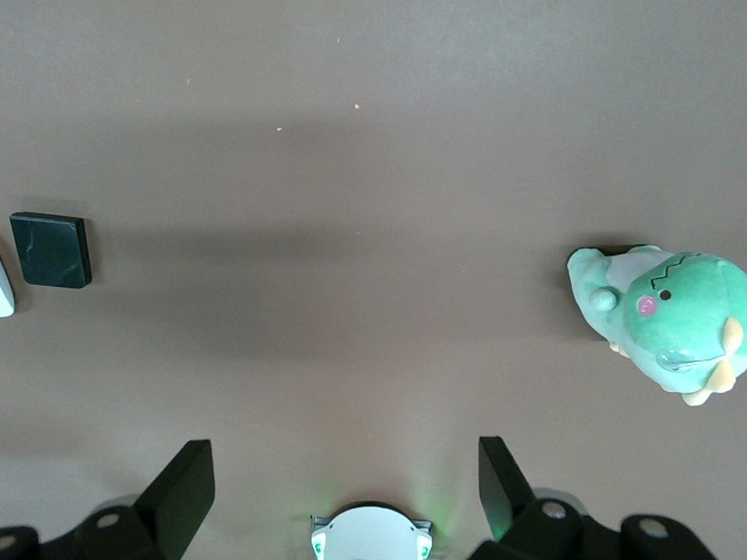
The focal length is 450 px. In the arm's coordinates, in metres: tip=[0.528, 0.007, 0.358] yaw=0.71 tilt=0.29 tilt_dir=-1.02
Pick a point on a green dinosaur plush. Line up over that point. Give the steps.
Green dinosaur plush: pixel (668, 309)
Where the gripper would land: (377, 205)
Error right in the image ≈ 0.242 m
Error up in the image ≈ -0.050 m
Image right, in the arm's axes = (cos(yaw), sin(yaw)) = (cos(0.71), sin(0.71)) = (0.758, 0.652)
Image up, in the arm's axes = (-sin(yaw), cos(yaw)) = (-0.652, 0.758)
Move = error right × image right + error up × image up = 0.242 × (0.758, 0.652) + (-0.050) × (-0.652, 0.758) = (0.216, 0.120) m
Goal = tip + move = (0.528, 0.007) + (0.216, 0.120) = (0.744, 0.127) m
Distance to move = √(0.216² + 0.120²) = 0.247 m
Lined up already (within 0.02 m)? 0.247 ≥ 0.02, so no
